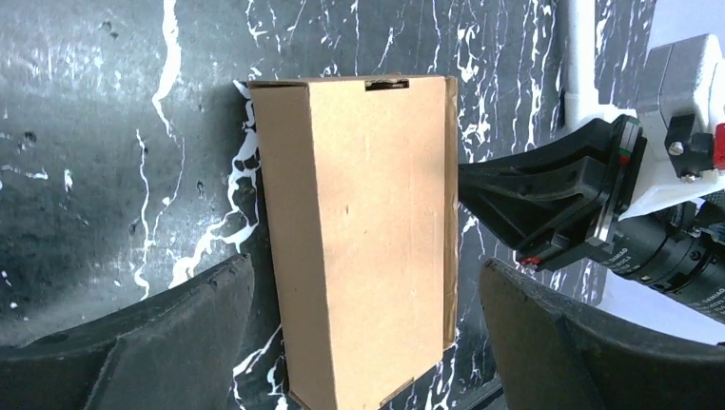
Which of these two is further from the camera: point [629, 32], point [59, 43]? point [629, 32]
From the camera, how far is point [10, 59]? A rough figure will do. 0.14 m
Depth estimate for point [325, 158], please. A rough figure will do. 0.18 m
Which of point [352, 45] and point [239, 64] is at the greater distance from the camera? point [352, 45]
Calculate the distance from point [59, 43] to point [325, 158]. A rough figure will do. 0.10 m
How far does point [277, 291] lie from the point of view of this shot? A rough figure will do. 0.23 m
Quick check: how far is point [352, 45] from point [277, 291]? A rough figure will do. 0.15 m
